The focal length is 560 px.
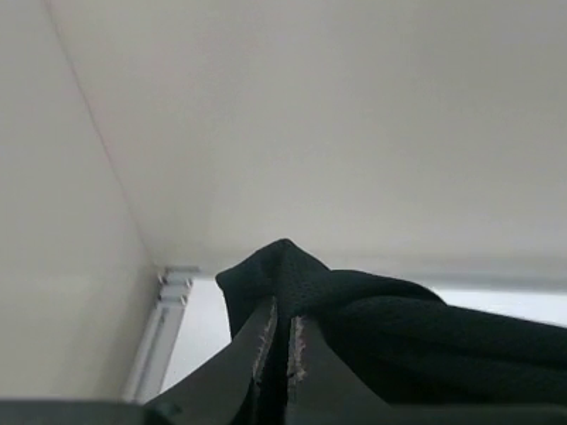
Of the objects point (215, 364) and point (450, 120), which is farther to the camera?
point (450, 120)

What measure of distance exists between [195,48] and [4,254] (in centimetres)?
25.5

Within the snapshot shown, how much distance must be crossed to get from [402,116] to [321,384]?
514 mm

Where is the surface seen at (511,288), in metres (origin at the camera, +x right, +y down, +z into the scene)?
(0.310, 0.104, 0.736)

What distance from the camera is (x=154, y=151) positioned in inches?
25.55

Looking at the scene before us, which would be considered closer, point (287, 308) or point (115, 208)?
point (287, 308)

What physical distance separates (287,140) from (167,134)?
0.134m

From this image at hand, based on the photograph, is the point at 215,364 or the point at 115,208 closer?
the point at 215,364

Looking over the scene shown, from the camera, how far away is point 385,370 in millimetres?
142

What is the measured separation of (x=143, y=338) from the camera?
741mm

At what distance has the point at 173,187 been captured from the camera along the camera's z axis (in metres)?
0.685

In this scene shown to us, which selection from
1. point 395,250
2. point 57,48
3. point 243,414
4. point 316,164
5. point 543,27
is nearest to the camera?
point 243,414

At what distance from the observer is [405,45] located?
0.512 metres

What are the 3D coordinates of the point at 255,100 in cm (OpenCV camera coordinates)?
(-2.9, -11.4, 58.0)

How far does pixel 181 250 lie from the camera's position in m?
0.772

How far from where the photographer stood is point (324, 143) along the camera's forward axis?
60.8 centimetres

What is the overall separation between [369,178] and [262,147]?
12.7 cm

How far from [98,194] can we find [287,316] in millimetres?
559

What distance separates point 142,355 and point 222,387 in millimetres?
674

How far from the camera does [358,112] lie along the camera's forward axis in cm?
57.4

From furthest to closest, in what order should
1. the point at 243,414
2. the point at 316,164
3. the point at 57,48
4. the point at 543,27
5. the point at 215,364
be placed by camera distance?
the point at 316,164
the point at 57,48
the point at 543,27
the point at 215,364
the point at 243,414

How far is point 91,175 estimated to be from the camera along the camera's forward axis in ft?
2.040

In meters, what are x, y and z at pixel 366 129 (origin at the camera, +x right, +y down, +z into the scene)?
(0.088, -0.087, 0.587)
